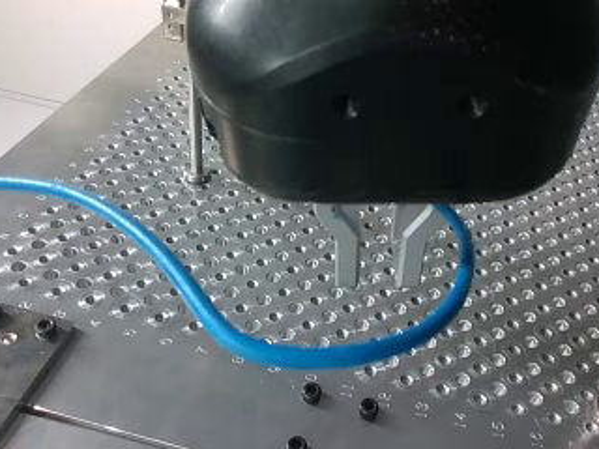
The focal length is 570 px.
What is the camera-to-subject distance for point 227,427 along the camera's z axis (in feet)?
0.904

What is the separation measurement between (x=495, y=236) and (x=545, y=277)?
0.046 meters

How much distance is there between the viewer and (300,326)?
0.327m

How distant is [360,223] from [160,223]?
13.7 centimetres

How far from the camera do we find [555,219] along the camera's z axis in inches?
16.75

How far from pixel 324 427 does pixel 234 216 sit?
0.546ft

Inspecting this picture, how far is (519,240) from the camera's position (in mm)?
403

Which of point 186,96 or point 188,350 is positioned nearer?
point 188,350

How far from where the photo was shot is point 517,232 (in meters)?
0.410

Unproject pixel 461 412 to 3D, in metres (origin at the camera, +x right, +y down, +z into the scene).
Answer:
(0.085, 0.099, 0.292)

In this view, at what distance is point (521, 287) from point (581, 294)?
40mm

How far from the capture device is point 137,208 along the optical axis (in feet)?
1.276

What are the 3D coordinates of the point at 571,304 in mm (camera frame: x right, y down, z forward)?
(177, 52, 359)

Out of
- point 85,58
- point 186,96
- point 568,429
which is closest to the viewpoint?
point 568,429

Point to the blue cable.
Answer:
(169, 274)

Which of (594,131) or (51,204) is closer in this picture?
(51,204)

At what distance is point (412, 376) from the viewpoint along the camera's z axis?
0.307 m

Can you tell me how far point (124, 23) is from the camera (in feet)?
4.826
